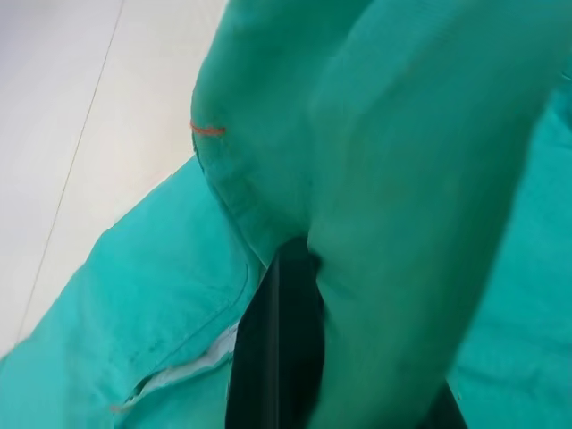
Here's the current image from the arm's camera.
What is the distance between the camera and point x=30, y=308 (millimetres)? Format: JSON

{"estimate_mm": 216}

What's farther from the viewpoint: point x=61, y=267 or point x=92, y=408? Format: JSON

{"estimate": "point x=61, y=267"}

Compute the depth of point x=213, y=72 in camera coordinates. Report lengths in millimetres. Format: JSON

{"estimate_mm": 78}

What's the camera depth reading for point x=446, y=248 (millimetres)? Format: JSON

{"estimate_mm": 85}

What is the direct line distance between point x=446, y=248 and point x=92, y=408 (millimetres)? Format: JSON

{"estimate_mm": 129}

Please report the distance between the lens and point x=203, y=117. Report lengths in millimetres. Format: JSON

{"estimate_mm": 84}

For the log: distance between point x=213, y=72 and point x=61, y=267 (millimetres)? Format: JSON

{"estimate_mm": 207}

